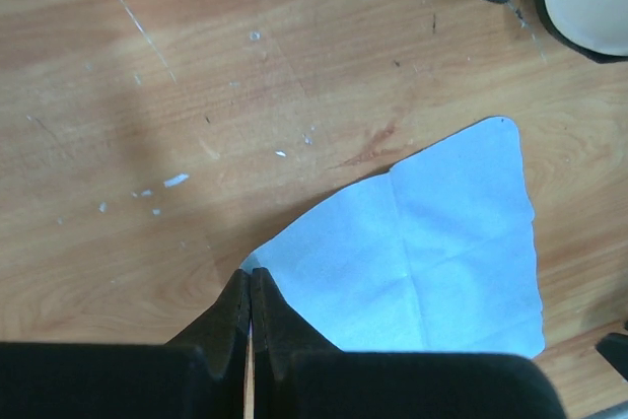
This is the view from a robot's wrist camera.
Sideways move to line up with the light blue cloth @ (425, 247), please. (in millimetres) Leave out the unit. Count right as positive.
72
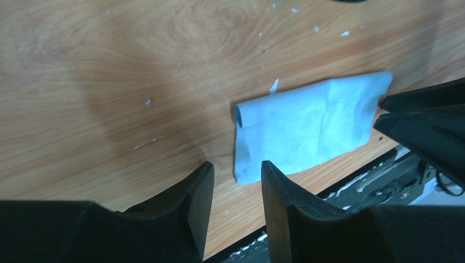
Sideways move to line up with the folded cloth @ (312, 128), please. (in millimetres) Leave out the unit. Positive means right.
57
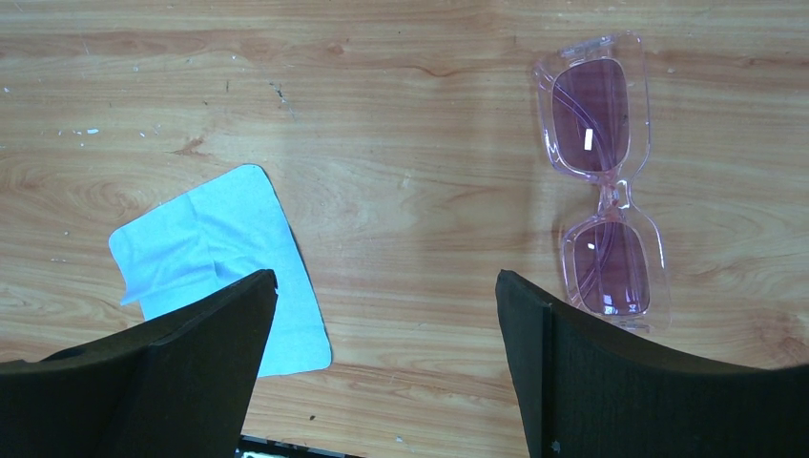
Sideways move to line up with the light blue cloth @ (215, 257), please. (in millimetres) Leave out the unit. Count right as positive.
-116
